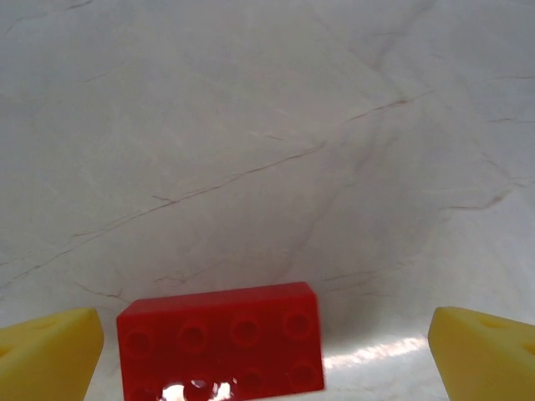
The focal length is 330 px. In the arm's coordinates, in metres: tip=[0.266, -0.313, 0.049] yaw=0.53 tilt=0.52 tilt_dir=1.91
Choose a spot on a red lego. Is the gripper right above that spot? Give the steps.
Red lego: pixel (236, 344)
Spot straight below the gripper: (262, 316)
Gap right in the picture ≈ -0.008 m
Gap up in the picture ≈ -0.008 m
Picture right, in the arm's axes = (cos(yaw), sin(yaw)) = (cos(0.53), sin(0.53)) = (0.863, 0.506)
Picture up, in the arm's axes = (-sin(yaw), cos(yaw)) = (-0.506, 0.863)
Move = gap right × picture right + gap up × picture up = -0.008 × (0.863, 0.506) + (-0.008) × (-0.506, 0.863) = (-0.003, -0.011) m
Goal = tip + move = (0.266, -0.313) + (-0.003, -0.011) = (0.263, -0.324) m
Length of the move = √((-0.003)² + (-0.011)²) = 0.011 m
Lined up (within 0.02 m)? 0.011 < 0.02, so yes
